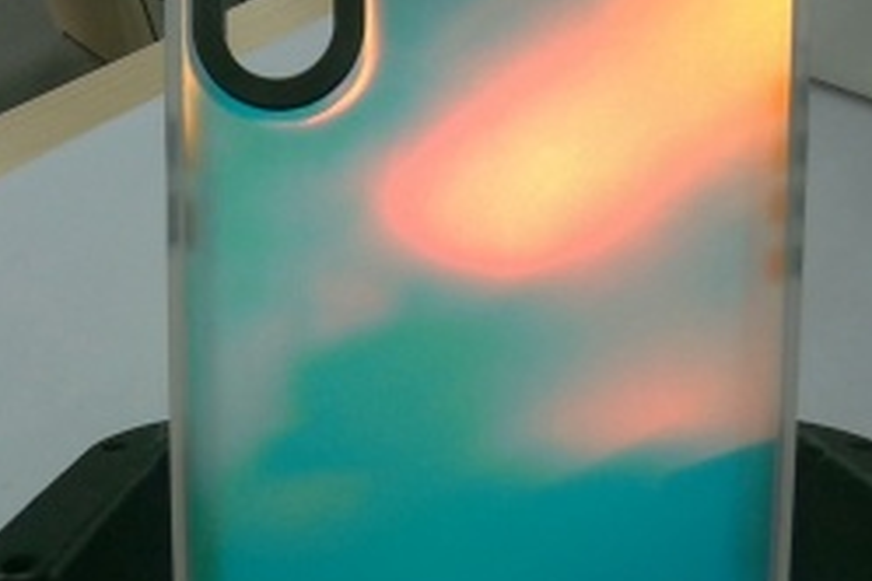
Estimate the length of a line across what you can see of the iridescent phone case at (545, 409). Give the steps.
Physical span: about 6.2 cm
Opposite edges: (173, 409), (786, 409)
Apparent span = 786 - 173 = 613 px
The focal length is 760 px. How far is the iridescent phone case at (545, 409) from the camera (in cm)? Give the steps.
Distance = focal length * physical span / apparent span = 760 * 6.2 / 613 = 7.7 cm
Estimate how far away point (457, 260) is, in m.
0.074
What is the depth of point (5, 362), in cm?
26.1
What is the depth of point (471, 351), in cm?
7.6
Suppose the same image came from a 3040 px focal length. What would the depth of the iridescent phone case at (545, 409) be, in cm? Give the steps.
Distance = focal length * physical span / apparent span = 3040 * 6.2 / 613 = 30.7 cm
